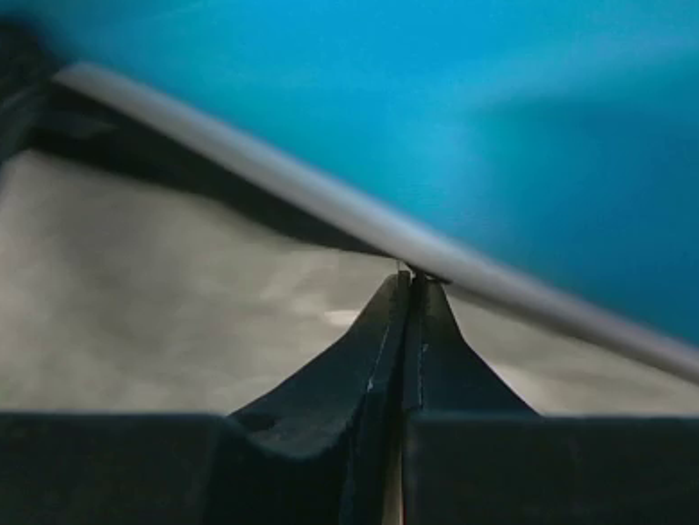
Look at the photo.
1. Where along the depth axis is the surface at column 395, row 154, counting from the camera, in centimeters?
13.9 centimeters
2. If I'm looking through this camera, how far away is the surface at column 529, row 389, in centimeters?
15.7 centimeters
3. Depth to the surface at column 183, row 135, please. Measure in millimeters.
166 millimeters
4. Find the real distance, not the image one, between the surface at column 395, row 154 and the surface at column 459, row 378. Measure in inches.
2.4 inches
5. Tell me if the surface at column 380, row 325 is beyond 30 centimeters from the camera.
nope
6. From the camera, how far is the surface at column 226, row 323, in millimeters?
210 millimeters
